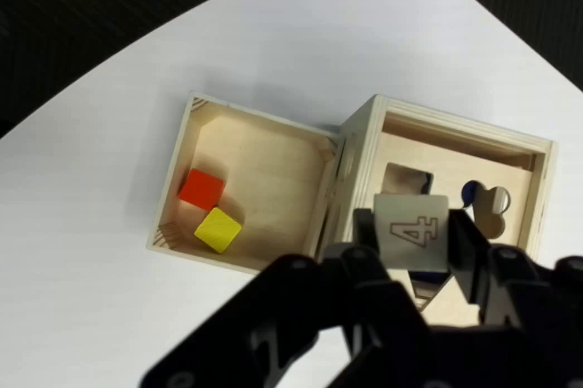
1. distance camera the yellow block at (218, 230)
36 cm
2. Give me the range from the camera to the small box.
40 cm
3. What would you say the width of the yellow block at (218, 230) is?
3 cm
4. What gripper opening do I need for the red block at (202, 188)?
3 cm
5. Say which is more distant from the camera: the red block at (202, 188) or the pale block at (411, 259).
the red block
